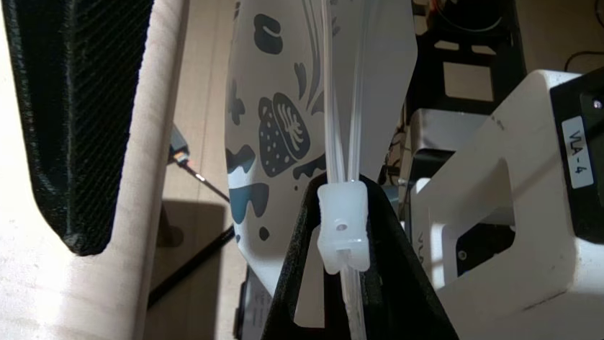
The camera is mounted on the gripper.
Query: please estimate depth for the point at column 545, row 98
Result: Looks like 0.273 meters.
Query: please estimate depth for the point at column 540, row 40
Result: Looks like 1.454 meters.
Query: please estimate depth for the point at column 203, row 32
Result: Looks like 1.244 meters.
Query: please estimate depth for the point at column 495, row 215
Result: Looks like 0.417 meters.
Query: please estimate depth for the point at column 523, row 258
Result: Looks like 0.272 meters.
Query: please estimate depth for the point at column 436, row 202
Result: Looks like 0.429 meters.
